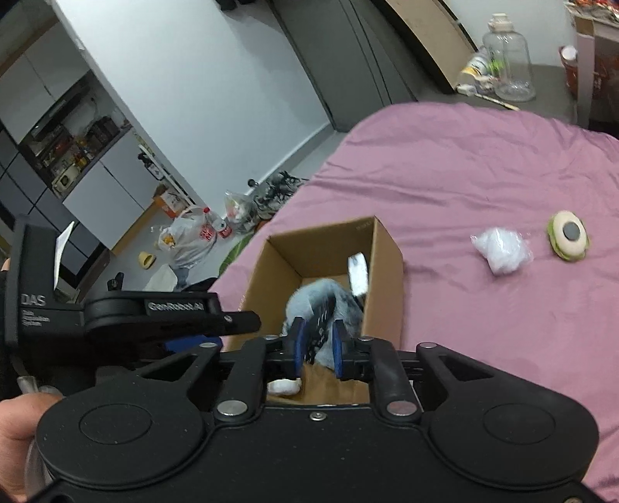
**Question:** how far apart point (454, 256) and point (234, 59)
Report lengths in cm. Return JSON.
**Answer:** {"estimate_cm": 142.5}

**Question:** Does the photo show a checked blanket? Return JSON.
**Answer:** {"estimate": false}

